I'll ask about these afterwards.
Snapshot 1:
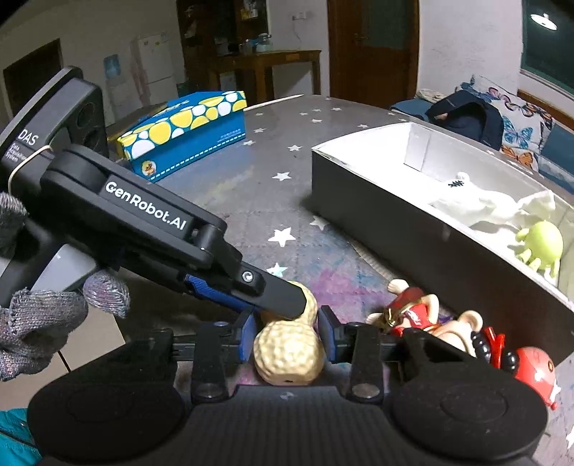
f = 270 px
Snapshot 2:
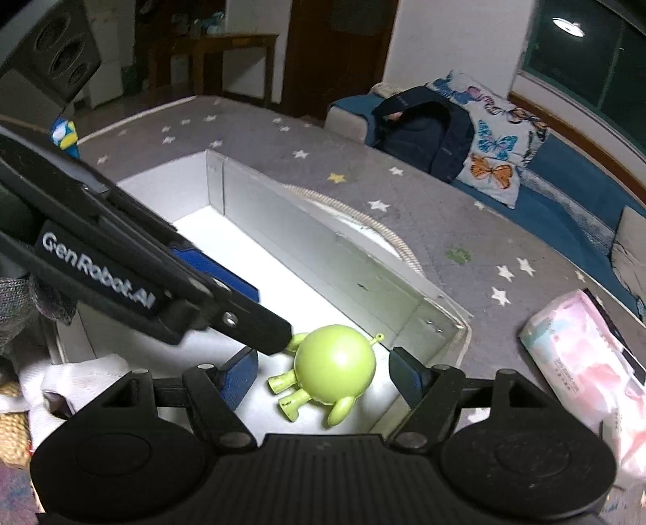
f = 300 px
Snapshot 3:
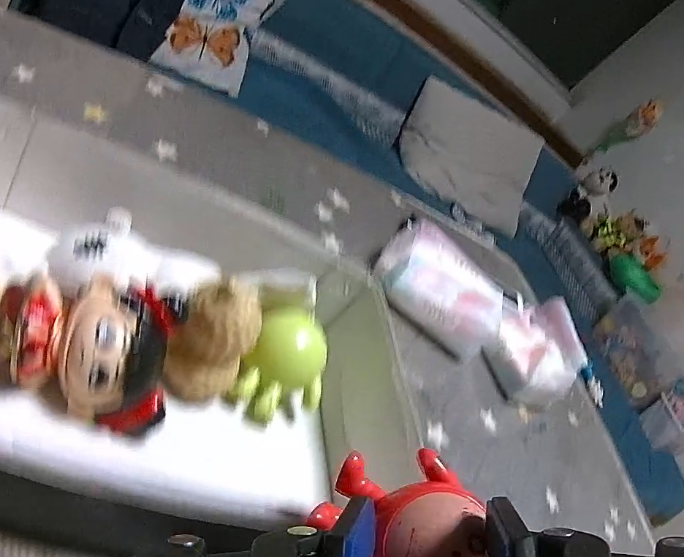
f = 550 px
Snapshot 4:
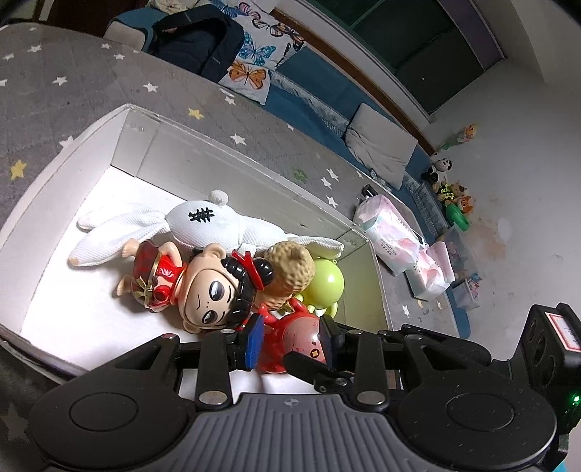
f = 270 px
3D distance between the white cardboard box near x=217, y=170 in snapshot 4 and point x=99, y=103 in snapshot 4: 19.8 centimetres
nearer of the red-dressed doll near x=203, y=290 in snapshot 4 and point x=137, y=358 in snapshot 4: Point x=137, y=358 in snapshot 4
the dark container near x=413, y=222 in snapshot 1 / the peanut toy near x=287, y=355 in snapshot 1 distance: 12.8 centimetres
